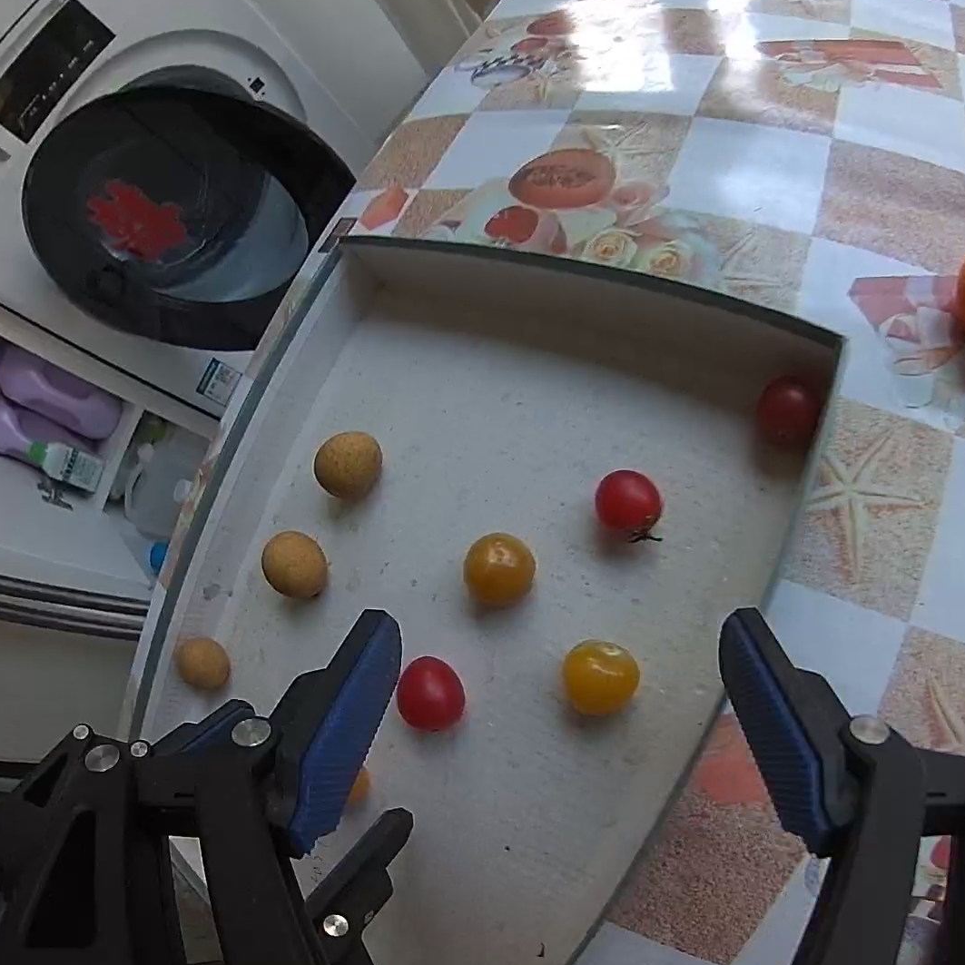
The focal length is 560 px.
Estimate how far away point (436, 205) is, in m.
0.255
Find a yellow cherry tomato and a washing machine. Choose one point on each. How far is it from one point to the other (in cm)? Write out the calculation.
Yellow cherry tomato: at (599, 674), depth ≈ 14.8 cm
Washing machine: at (175, 222), depth ≈ 46.5 cm
Difference across the image ≈ 55.2 cm
Depth difference = 46.5 − 14.8 = 31.7 cm
Distance = √(difference across the image² + depth difference²) = √(55.2² + 31.7²) = 63.7 cm
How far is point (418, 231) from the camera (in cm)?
25.2
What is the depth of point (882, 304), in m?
0.168
